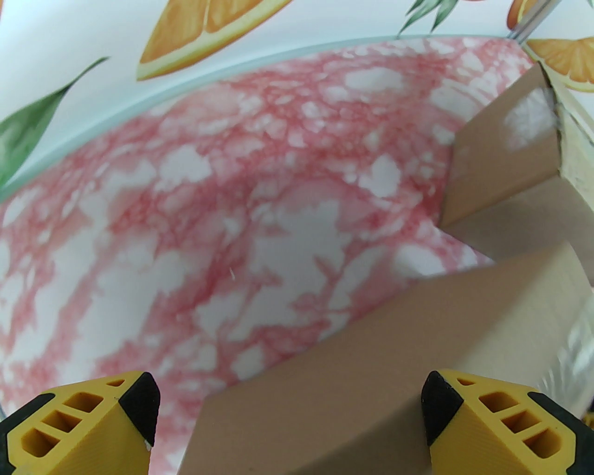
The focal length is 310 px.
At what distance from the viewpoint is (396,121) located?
1.037 ft

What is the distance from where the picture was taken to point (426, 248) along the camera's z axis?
0.287 m

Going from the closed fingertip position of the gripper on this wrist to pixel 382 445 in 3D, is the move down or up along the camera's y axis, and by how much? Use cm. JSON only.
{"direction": "down", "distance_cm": 2.5}

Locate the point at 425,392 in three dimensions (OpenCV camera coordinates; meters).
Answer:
(0.047, 0.052, 0.089)

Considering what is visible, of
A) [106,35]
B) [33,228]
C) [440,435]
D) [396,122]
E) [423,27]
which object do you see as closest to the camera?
[440,435]

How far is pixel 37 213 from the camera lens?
23.8cm

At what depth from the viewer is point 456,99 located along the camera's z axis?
34.6 centimetres

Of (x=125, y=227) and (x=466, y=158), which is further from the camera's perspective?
(x=466, y=158)

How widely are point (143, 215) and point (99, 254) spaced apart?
0.183 ft

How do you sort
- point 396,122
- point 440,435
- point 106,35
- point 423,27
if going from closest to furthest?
point 440,435 < point 106,35 < point 396,122 < point 423,27

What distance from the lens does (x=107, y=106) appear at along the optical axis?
269 mm

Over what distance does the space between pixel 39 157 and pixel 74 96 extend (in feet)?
0.292

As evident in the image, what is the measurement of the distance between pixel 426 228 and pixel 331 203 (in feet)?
0.334

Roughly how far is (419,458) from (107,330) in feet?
0.824

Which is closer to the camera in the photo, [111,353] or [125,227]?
[111,353]

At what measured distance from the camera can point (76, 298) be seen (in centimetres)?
22.9

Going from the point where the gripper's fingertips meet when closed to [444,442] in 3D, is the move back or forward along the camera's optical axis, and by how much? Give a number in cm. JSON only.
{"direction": "back", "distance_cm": 2.2}

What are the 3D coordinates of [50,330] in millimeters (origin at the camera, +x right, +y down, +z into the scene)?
(-225, 86, 217)

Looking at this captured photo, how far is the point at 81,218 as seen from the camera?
9.65 inches

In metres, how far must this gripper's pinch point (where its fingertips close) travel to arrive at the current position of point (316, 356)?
0.136

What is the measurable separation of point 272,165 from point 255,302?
4.83 inches

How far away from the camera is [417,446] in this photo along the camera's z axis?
81 mm

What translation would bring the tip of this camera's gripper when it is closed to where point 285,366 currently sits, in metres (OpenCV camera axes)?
(0.003, 0.053, 0.138)

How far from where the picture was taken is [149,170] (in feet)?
0.870

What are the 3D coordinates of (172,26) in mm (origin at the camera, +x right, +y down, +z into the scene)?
(-109, -200, 224)

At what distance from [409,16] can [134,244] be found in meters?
0.469

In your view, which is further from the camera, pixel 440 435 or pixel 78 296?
pixel 78 296
